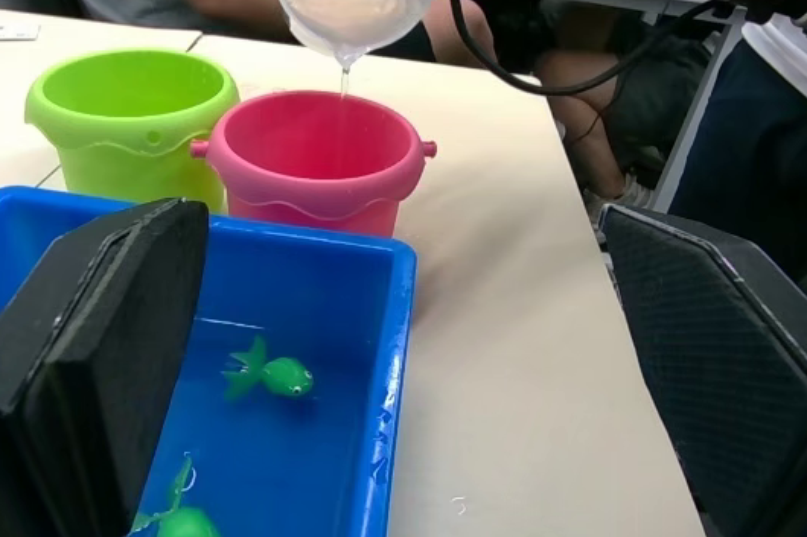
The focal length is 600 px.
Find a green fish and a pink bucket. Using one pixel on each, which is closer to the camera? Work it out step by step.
Green fish: pixel (283, 374), depth ≈ 26.6 cm
Pink bucket: pixel (305, 157), depth ≈ 37.6 cm
Compare the depths: 26.6 < 37.6
Closer to the camera: green fish
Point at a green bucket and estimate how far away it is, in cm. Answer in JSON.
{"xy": [136, 137], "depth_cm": 31.4}
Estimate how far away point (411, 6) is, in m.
0.32
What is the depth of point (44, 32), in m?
0.67
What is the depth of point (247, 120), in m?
0.34
